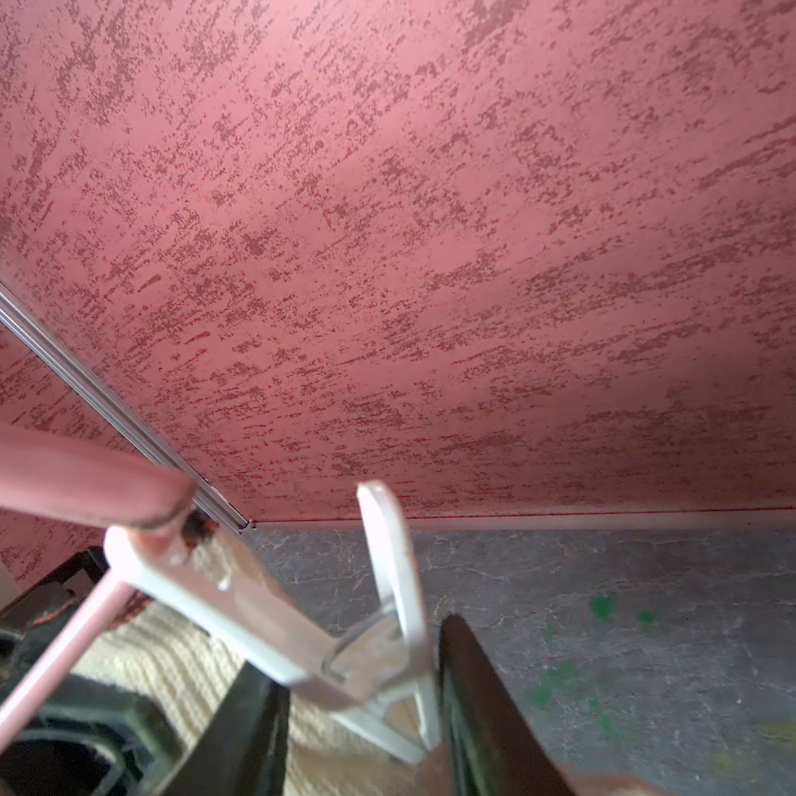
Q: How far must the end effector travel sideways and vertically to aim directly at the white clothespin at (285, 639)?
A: Pointing the fingers straight at the white clothespin at (285, 639) calls for a shift of 1.4 cm to the left and 1.6 cm up.
